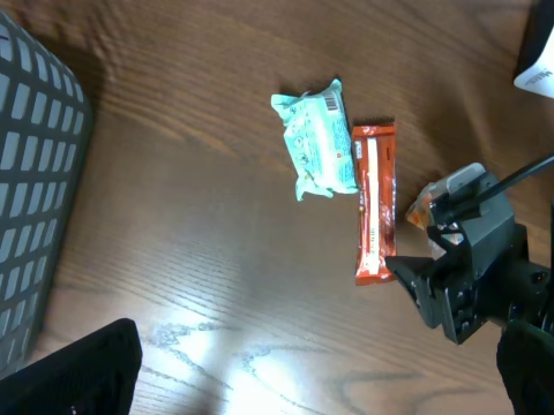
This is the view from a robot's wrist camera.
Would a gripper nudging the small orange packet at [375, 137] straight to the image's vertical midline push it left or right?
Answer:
left
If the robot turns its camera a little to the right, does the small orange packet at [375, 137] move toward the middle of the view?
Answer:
yes
